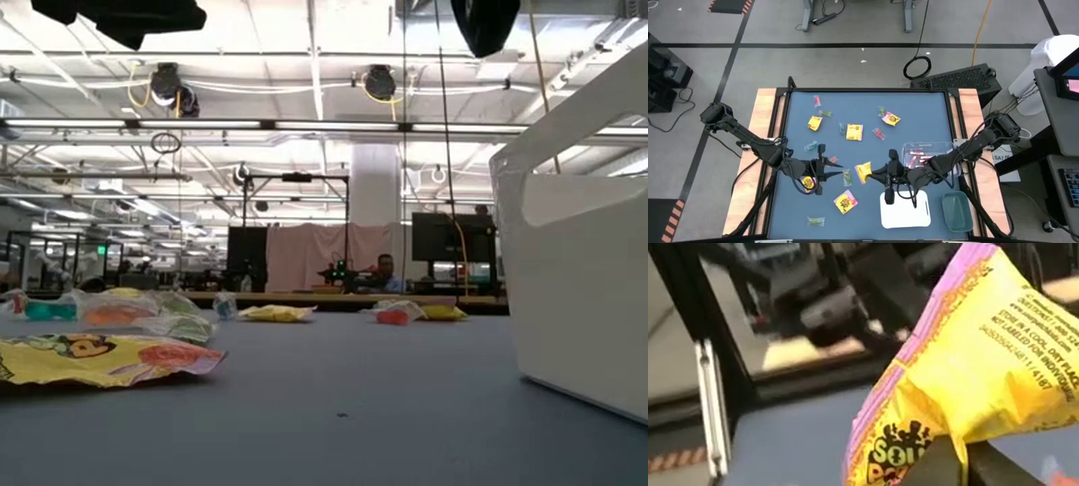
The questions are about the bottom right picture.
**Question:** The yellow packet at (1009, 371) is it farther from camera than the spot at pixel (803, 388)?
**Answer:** No.

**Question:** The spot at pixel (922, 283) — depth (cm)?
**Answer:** 26.3 centimetres.

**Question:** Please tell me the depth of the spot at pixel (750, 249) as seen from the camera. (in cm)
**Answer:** 249.7 centimetres.

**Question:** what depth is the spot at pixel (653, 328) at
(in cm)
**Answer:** 356.1 centimetres.

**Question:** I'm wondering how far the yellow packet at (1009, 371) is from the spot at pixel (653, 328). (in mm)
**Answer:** 3810 millimetres.

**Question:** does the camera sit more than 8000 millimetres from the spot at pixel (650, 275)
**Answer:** No.

